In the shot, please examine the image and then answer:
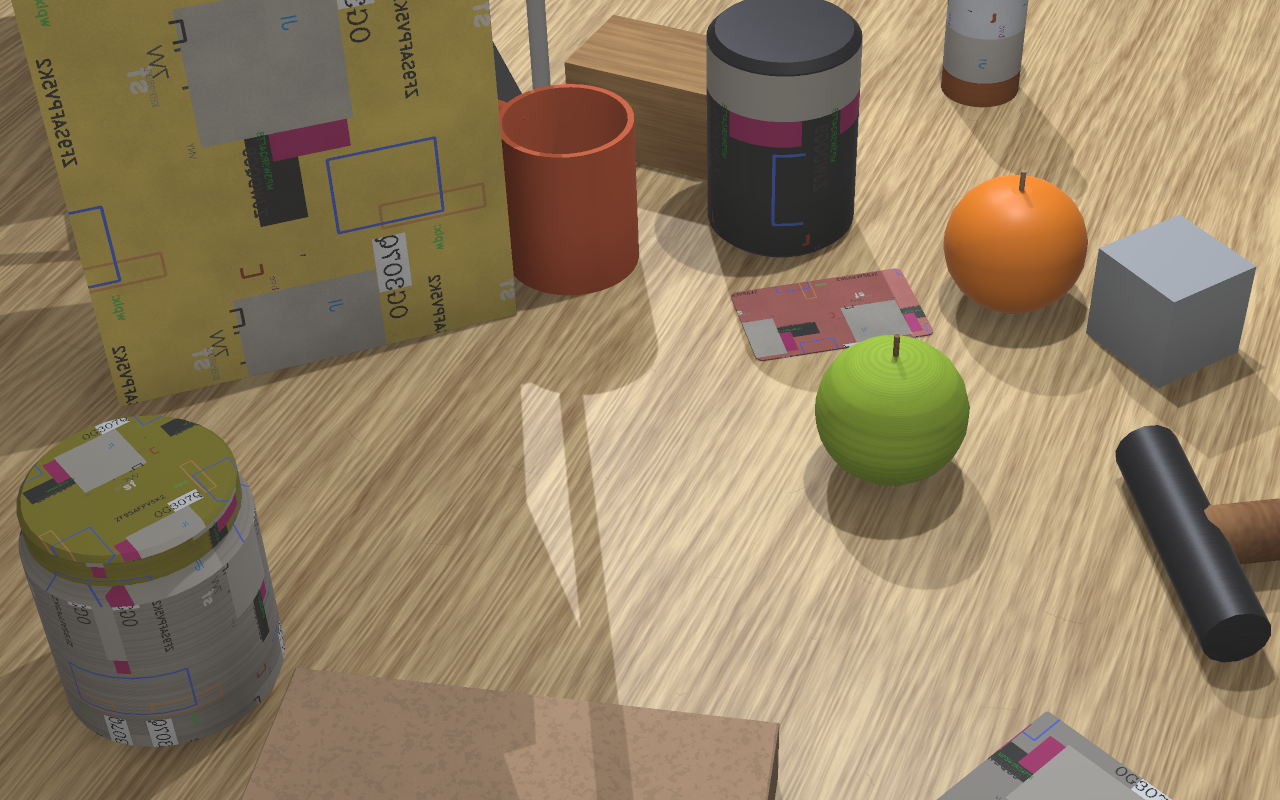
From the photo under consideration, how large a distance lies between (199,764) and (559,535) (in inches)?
6.94

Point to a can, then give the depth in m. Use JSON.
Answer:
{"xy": [782, 124], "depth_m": 0.893}

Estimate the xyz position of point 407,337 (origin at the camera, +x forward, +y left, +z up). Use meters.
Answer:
(0.903, 0.110, 0.030)

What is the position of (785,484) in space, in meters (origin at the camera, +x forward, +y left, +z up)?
(0.819, -0.063, -0.036)

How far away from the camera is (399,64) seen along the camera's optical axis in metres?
0.813

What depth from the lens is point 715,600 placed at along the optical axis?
2.518 ft

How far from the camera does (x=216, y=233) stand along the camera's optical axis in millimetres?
833

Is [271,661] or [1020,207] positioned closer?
[271,661]

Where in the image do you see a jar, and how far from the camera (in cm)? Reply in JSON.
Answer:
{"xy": [150, 580], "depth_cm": 66.2}

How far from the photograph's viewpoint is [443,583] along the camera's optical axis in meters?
0.780

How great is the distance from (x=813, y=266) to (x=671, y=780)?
0.353m

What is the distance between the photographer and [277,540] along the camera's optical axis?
2.631 feet

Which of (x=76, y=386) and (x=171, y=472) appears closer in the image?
(x=171, y=472)

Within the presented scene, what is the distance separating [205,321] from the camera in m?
0.859

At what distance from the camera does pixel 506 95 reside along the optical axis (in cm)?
104.2

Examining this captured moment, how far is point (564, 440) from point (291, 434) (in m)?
0.123

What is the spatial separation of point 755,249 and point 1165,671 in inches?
12.28

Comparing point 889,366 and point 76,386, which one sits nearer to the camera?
point 889,366

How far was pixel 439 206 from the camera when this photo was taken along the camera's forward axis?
2.834 feet
